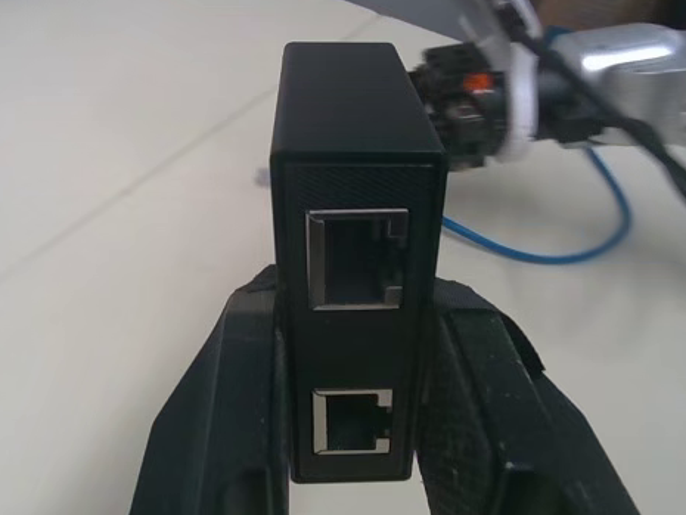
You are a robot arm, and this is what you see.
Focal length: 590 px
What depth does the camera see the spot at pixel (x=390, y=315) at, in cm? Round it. I'd say 8 centimetres.
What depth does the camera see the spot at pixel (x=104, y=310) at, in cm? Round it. I'd say 25 centimetres.
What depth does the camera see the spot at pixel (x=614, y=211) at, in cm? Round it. I'd say 40 centimetres.
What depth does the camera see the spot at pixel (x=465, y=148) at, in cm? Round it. I'd say 30 centimetres.
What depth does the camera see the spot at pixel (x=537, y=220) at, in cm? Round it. I'd say 37 centimetres.
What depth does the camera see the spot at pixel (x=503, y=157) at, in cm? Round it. I'd say 30 centimetres.
